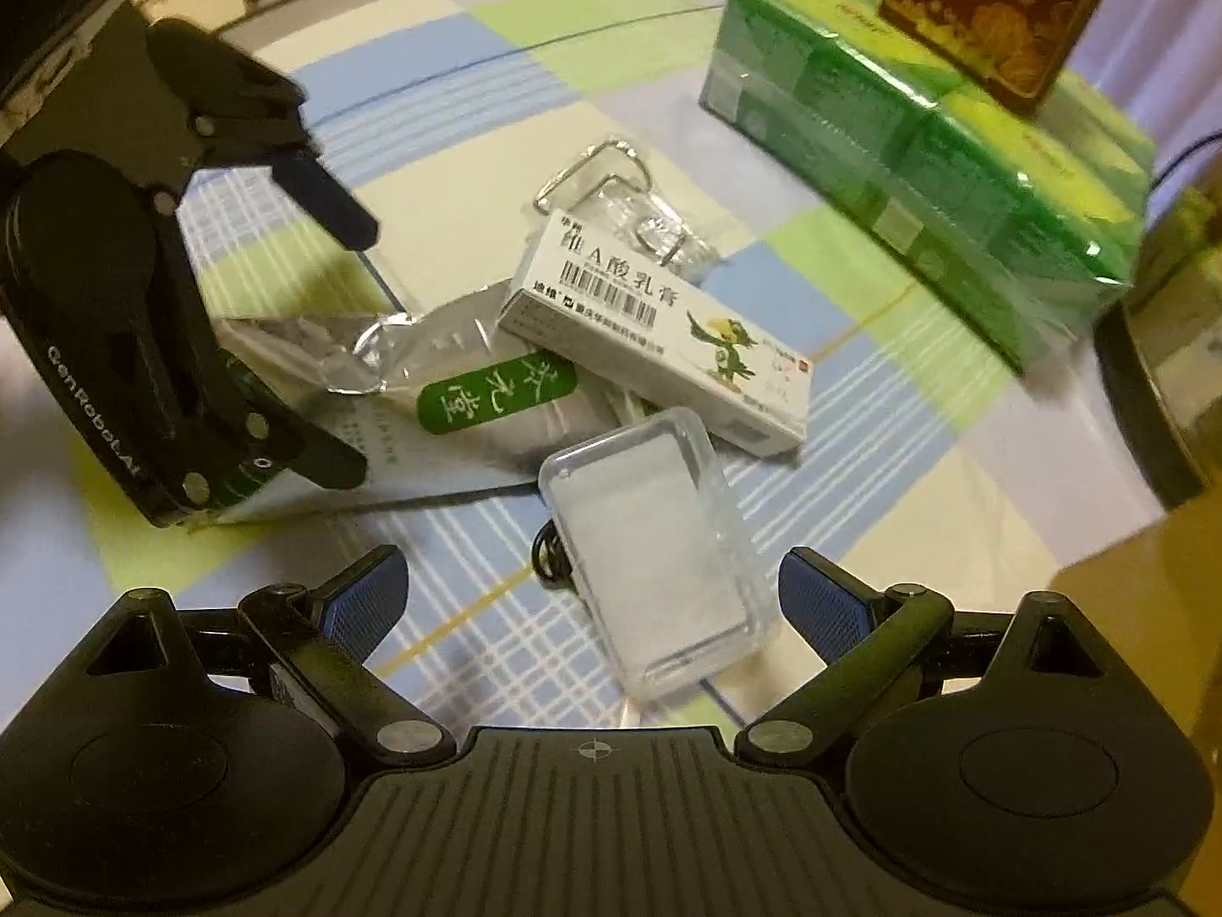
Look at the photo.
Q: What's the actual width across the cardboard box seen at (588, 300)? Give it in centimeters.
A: Approx. 4.3 centimeters.
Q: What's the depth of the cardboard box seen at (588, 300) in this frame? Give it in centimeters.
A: Approx. 19.1 centimeters.
